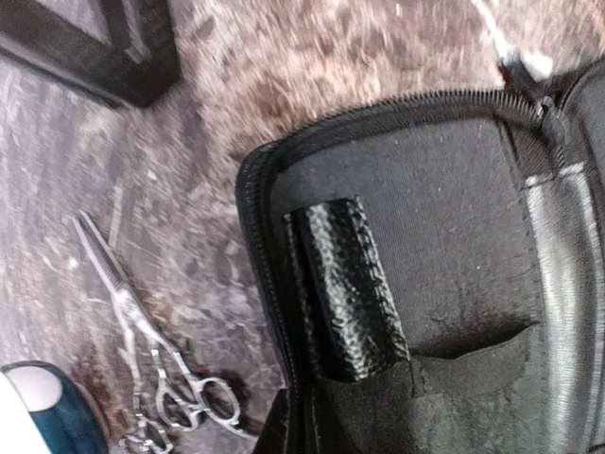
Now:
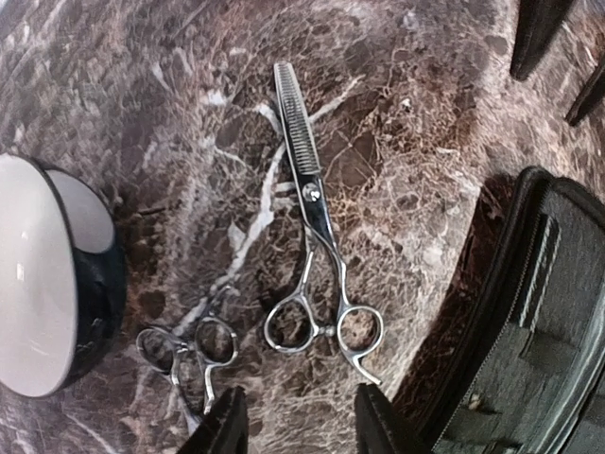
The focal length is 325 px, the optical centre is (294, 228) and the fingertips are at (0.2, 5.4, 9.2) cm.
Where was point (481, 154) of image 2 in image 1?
[227, 164]
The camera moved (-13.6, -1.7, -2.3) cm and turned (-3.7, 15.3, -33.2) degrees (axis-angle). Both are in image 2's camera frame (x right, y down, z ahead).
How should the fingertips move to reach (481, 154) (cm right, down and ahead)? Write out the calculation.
Match in image 1: (227, 164)
Lens distortion: too large to triangulate
Depth by eye ≈ 14.6 cm
Right of the camera ≈ 9.7 cm
Down from the camera ≈ -3.8 cm
Offset = (right, down, depth) − fingertips = (9.7, -3.8, 14.6) − (0.2, 5.4, 9.2) = (9.5, -9.2, 5.4) cm
Is that point where the fingertips would close? no
